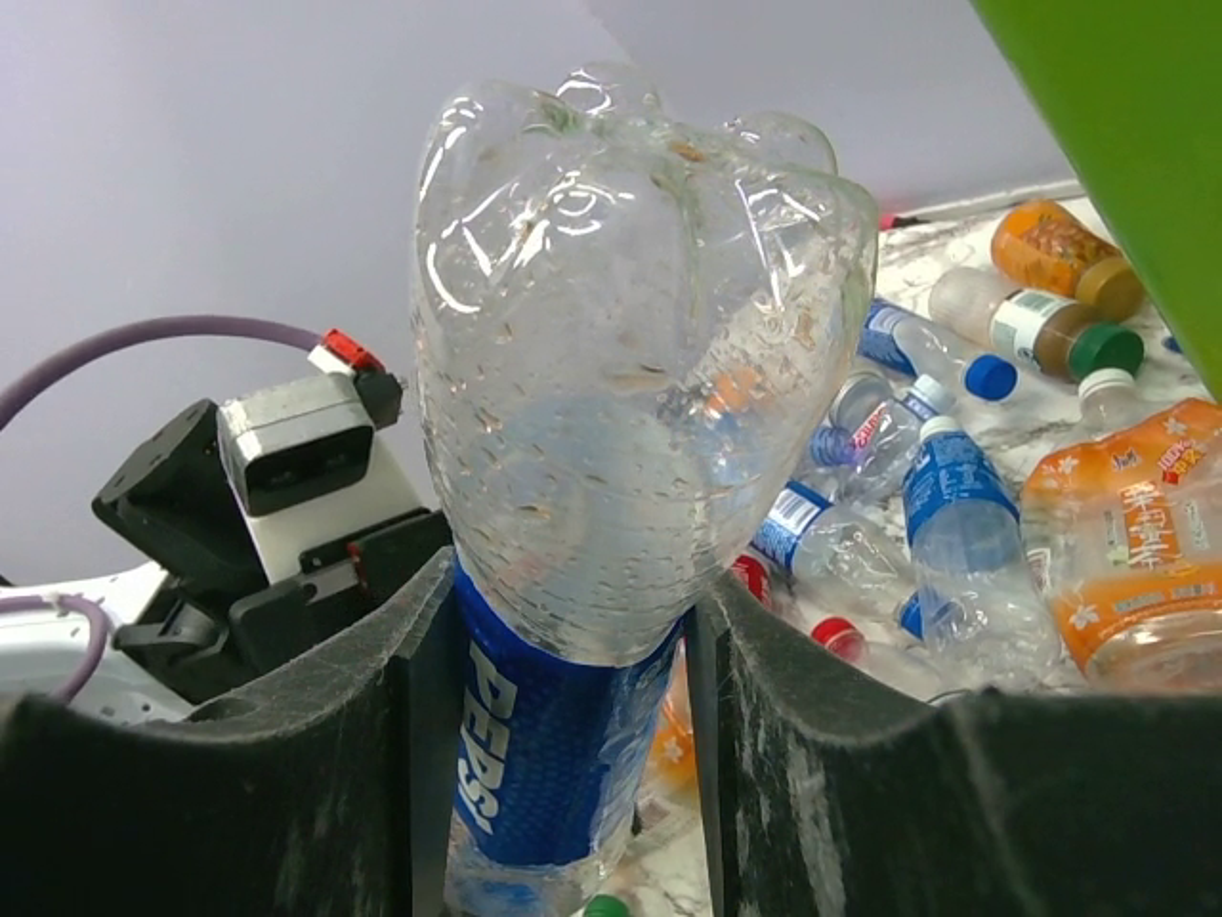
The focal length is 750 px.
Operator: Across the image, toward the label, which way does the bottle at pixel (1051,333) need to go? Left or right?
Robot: left
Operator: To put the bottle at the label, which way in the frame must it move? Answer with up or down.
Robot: down
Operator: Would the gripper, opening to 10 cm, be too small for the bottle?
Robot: no
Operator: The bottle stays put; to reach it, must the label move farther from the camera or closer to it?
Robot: farther
